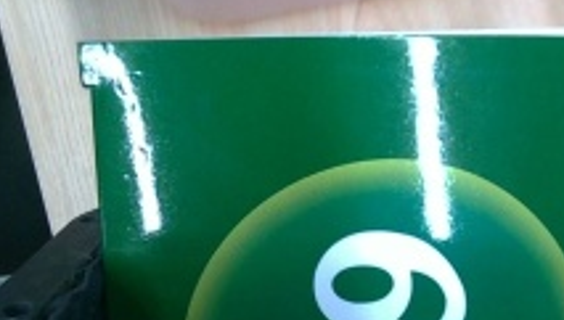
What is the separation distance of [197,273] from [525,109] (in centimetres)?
4.4

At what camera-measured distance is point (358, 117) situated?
0.223 ft

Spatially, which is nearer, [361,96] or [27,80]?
[361,96]

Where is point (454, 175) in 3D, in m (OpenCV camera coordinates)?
(0.020, 0.002, 0.067)

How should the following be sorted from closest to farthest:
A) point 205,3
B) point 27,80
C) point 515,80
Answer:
point 515,80 < point 205,3 < point 27,80

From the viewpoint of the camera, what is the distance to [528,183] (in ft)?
0.218

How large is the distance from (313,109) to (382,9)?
0.170 m

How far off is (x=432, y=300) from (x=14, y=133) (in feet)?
0.833

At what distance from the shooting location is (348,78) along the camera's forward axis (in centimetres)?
6.8

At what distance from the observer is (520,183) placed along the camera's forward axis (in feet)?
0.218

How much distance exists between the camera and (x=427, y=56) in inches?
2.61

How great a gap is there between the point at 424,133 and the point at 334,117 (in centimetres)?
1.1

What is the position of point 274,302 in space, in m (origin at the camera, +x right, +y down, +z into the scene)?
(-0.001, 0.017, 0.070)

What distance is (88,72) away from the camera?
0.071 meters

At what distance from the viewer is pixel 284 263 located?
2.72 inches

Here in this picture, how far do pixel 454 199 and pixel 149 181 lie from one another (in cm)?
3.7

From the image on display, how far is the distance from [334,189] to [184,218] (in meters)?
0.019

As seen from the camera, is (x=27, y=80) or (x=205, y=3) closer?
(x=205, y=3)

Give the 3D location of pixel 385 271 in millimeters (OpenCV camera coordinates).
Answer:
(12, 13, 68)

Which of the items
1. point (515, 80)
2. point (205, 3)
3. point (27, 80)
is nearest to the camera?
point (515, 80)

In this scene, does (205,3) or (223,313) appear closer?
(223,313)

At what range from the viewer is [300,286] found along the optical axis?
0.226 feet

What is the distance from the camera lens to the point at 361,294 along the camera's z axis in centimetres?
6.8
